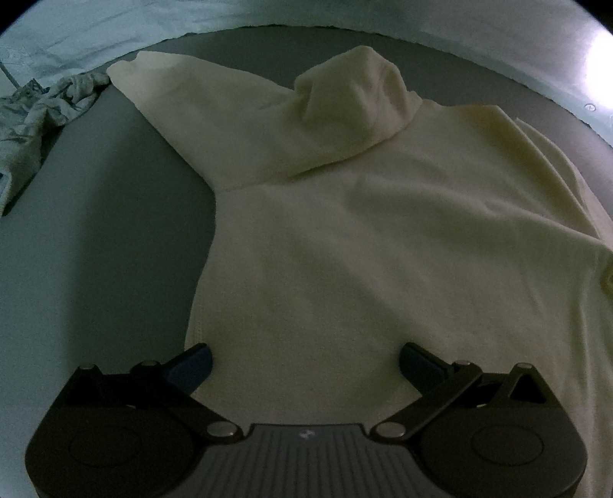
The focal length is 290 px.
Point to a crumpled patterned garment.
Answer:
[42, 115]

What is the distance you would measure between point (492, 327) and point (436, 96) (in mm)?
244

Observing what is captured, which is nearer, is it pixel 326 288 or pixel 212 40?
pixel 326 288

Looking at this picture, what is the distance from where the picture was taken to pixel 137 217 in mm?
188

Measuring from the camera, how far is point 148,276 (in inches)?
6.72

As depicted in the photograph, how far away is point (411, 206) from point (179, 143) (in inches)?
7.60

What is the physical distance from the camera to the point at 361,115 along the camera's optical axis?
0.187 meters

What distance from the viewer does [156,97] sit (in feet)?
0.798

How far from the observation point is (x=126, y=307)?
0.536ft

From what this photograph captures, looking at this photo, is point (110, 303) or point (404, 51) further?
point (404, 51)

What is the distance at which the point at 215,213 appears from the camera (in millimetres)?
181

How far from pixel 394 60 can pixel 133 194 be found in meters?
0.325

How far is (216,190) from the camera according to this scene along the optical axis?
19.0 cm

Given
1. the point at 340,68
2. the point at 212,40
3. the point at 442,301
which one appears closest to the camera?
the point at 442,301

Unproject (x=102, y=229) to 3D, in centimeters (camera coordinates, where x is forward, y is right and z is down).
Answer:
(18.6, -16.4, -3.8)

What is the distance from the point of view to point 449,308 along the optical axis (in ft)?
0.477

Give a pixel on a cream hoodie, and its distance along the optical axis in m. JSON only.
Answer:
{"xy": [364, 215], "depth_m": 0.176}

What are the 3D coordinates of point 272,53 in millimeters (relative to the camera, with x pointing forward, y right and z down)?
(270, -42, -273)
